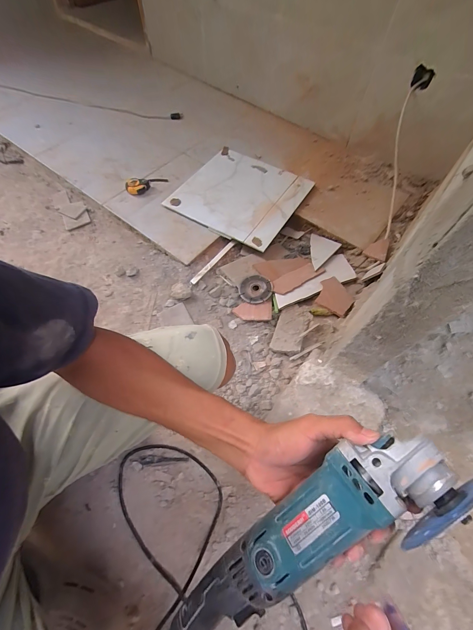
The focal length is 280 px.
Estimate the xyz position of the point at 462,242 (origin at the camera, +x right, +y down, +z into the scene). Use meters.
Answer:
(0.231, -0.074, 0.285)

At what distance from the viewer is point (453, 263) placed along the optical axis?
30.6 centimetres

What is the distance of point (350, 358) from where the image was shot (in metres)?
0.56

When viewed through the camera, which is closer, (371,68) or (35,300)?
(35,300)

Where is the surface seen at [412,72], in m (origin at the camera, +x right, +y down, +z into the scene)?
(0.598, -0.828, 0.948)

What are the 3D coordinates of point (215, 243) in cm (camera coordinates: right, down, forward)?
(-7.1, -23.7, 92.1)

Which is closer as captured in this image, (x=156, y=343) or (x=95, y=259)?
(x=156, y=343)

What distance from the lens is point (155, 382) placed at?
328mm

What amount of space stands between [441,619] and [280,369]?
0.52 metres

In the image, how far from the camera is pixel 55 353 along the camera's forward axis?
28.9 centimetres

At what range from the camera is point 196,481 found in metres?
0.60

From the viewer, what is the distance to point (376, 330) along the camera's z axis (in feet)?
1.49

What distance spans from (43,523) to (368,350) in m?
0.74

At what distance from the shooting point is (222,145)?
1183 mm

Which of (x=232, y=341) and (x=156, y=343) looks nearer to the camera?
(x=156, y=343)

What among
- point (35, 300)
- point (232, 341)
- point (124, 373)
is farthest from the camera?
point (232, 341)

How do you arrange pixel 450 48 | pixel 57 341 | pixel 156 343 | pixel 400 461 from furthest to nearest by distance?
pixel 450 48 > pixel 156 343 > pixel 57 341 > pixel 400 461

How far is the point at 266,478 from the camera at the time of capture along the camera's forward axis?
29.1 centimetres

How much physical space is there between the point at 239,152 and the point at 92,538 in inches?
52.49

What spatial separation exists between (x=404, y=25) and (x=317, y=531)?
1.35 m

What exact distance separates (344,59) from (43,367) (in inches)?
57.37

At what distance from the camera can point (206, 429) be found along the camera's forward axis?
31.2cm

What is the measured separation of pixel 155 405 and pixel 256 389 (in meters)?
0.39
